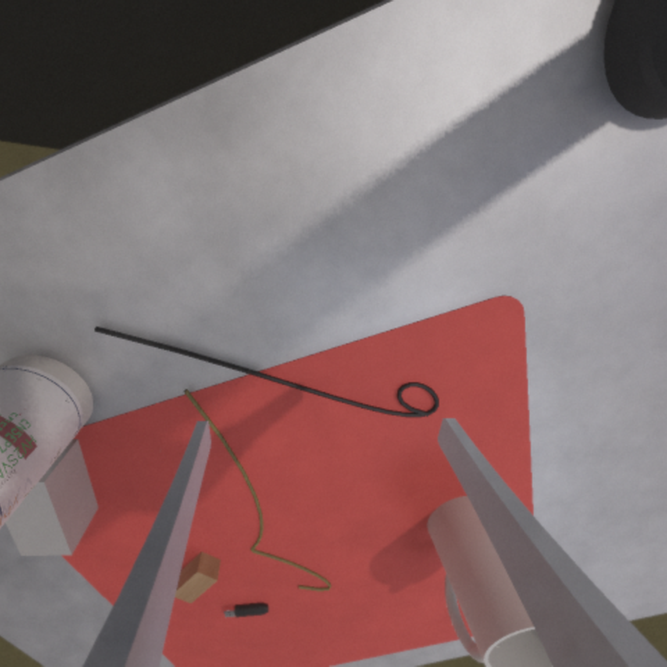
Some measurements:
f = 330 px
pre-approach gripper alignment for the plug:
Left: 62mm / down: 329mm
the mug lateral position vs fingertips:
Right: 128mm
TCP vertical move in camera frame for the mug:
Down
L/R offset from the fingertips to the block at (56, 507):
Left: 185mm
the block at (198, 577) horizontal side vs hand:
Left
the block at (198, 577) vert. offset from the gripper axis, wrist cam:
Down: 245mm
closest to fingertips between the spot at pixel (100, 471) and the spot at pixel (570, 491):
The spot at pixel (100, 471)
